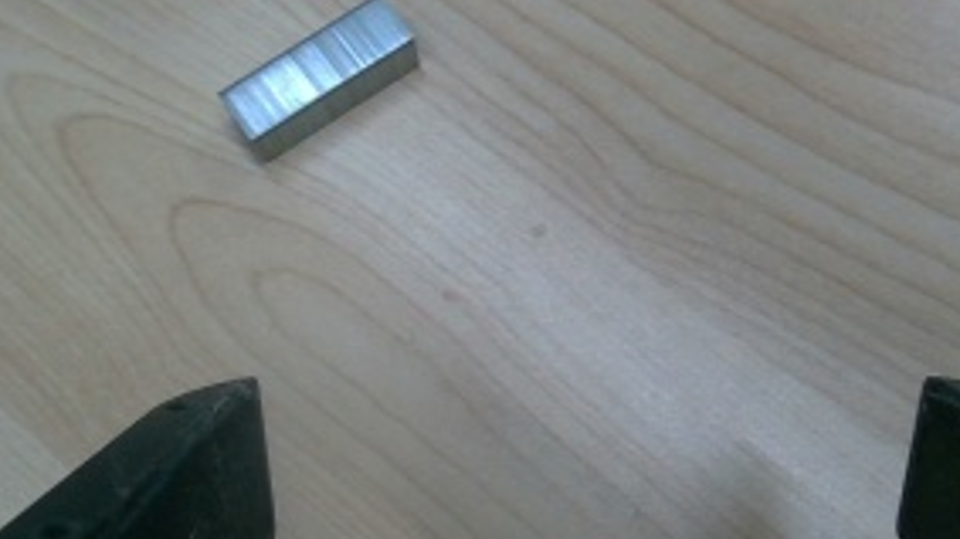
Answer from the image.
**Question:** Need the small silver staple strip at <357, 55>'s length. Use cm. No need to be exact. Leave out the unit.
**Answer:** 4

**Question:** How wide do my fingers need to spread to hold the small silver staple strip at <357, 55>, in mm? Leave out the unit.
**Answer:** 14

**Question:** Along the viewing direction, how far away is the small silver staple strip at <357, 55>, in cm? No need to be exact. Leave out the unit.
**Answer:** 14

